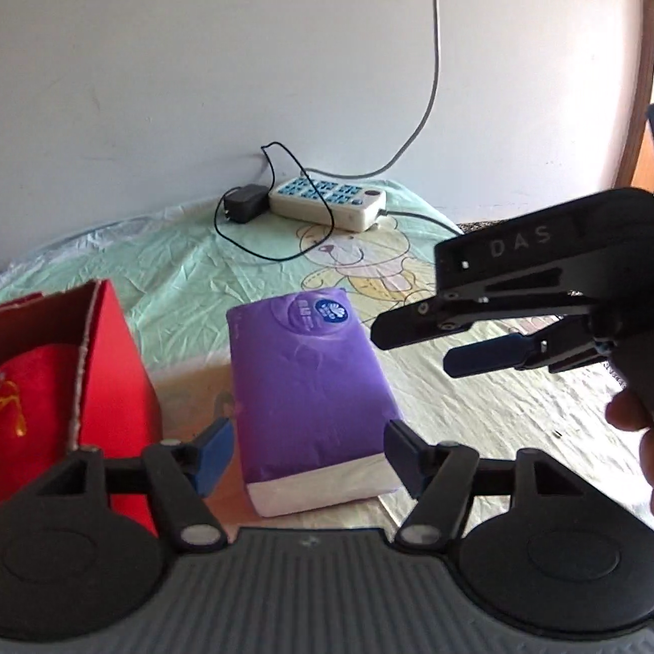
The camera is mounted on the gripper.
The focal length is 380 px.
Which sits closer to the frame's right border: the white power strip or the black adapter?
The white power strip
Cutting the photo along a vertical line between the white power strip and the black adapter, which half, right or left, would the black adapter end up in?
Left
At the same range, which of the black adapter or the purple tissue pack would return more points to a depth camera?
The purple tissue pack
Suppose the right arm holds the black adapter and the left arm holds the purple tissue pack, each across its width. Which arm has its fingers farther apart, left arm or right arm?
Left arm
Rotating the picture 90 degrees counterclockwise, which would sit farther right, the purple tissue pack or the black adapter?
The purple tissue pack
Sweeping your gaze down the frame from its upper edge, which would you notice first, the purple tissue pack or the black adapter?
The black adapter
